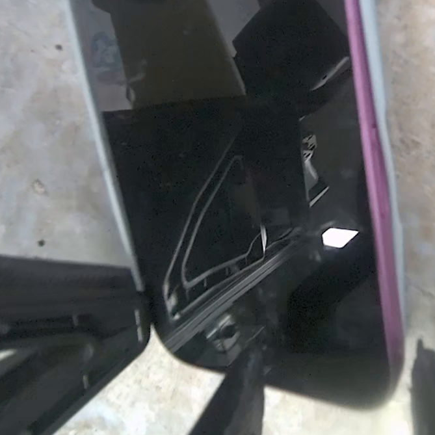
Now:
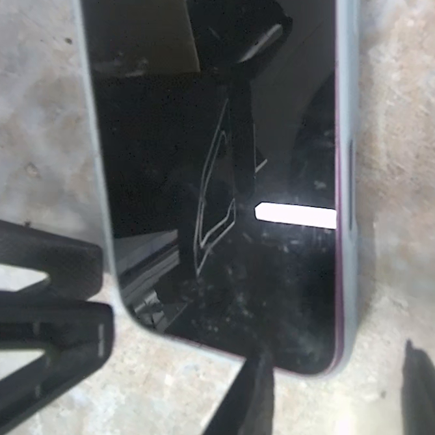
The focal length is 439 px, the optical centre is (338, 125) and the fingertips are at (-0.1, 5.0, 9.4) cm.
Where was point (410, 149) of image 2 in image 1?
[424, 119]
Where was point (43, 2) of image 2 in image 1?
[29, 10]
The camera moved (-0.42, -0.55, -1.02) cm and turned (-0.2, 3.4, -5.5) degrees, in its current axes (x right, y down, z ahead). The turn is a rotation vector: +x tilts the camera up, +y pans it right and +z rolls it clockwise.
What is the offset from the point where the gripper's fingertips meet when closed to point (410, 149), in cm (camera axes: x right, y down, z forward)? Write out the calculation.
Same point in image 1: (424, 119)
Lens distortion: small
Corrected for the turn = (424, 119) rotated by (0.2, -3.4, 5.5) degrees = (398, 124)
Shift in y = 124 - 149 = -25 px
Pixels from centre = 124 - 125 = -1 px
Depth = (focal length * move down - pixels from centre * move ahead) / shift = (439 * (-0.55) - (-1) * (-1.02)) / (-25) = (-241.45 - 1.02) / (-25) = -242.47 / (-25) = 9.7 cm
Right of the camera = (x - centre x) * depth / focal length = (410 - 338) * 9.7 / 439 = 1.6 cm
Down from the camera = (y - centre y) * depth / focal length = (149 - 125) * 9.7 / 439 = 0.5 cm
From the fingertips = (right, down, depth) - fingertips = (1.6, 0.5, 9.7) - (-0.1, 5.0, 9.4) = (1.7, -4.5, 0.3) cm
Would closing now pinch that exact spot? no
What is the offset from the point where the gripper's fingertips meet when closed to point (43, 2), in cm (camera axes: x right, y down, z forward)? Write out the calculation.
Same point in image 1: (29, 10)
Lens distortion: small
Corrected for the turn = (29, 10) rotated by (0.2, -3.4, 5.5) degrees = (1, -29)
Shift in x = 1 - 43 = -42 px
Pixels from centre = 1 - 338 = -337 px
Depth = (focal length * move right - pixels from centre * move ahead) / shift = (439 * (-0.42) - (-337) * (-1.02)) / (-42) = (-184.38 - 343.74) / (-42) = -528.12 / (-42) = 12.6 cm
Right of the camera: about -8.4 cm
Down from the camera: about -3.3 cm
From the fingertips = (right, down, depth) - fingertips = (-8.4, -3.3, 12.6) - (-0.1, 5.0, 9.4) = (-8.3, -8.3, 3.2) cm
Would closing now pinch that exact spot? no
